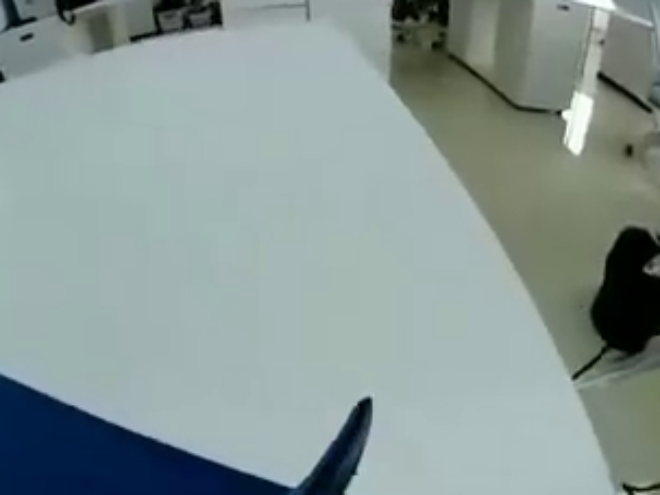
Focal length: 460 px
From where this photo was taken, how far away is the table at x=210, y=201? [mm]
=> 359 millimeters.
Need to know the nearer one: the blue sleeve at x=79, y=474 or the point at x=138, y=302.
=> The blue sleeve at x=79, y=474.
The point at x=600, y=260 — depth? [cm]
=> 151.5 centimeters.
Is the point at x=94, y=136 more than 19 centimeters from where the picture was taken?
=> Yes.
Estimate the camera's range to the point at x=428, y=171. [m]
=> 0.393 meters.
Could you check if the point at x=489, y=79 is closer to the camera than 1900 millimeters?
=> No.
